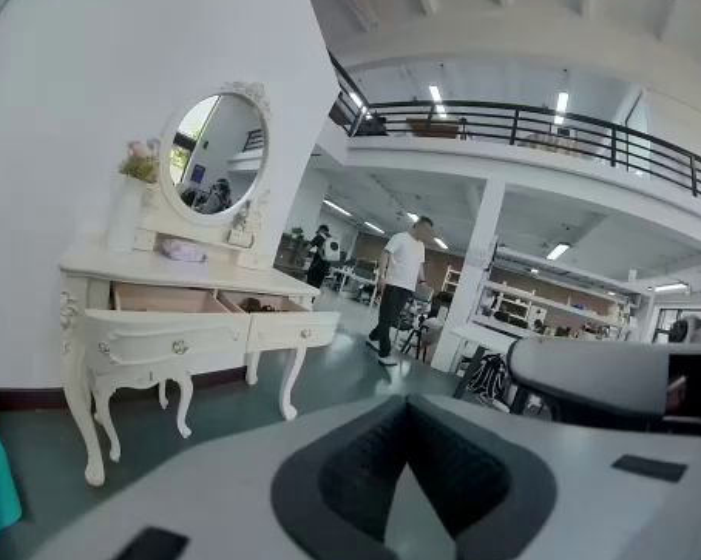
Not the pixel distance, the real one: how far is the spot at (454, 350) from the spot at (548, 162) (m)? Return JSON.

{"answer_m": 2.41}

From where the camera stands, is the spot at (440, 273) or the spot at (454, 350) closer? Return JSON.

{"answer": "spot at (454, 350)"}

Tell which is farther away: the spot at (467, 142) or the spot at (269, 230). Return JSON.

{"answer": "spot at (467, 142)"}

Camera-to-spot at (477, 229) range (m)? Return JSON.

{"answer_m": 2.32}

